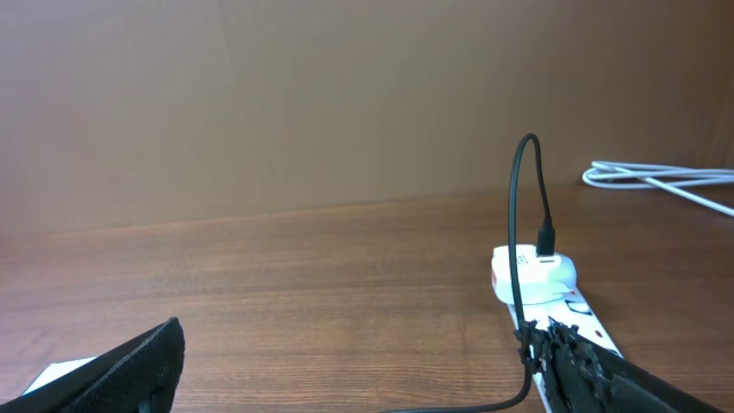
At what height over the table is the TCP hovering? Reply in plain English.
The tool tip's height over the table is 191 millimetres.
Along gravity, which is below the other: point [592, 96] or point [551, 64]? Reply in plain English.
The one that's lower is point [592, 96].
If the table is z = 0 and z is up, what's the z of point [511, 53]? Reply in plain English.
Measured up from the table, point [511, 53] is at 214 millimetres.
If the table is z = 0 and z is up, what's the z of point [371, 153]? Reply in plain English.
Point [371, 153] is 87 millimetres above the table.
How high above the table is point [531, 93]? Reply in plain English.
Relative to the table, the height of point [531, 93] is 153 millimetres.
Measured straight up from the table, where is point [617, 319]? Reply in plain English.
Point [617, 319] is 0 millimetres above the table.
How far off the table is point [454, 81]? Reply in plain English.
Relative to the table, the height of point [454, 81] is 184 millimetres.
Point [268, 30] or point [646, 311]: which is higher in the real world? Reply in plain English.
The one that's higher is point [268, 30].
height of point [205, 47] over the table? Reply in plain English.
Measured up from the table, point [205, 47] is at 281 millimetres.
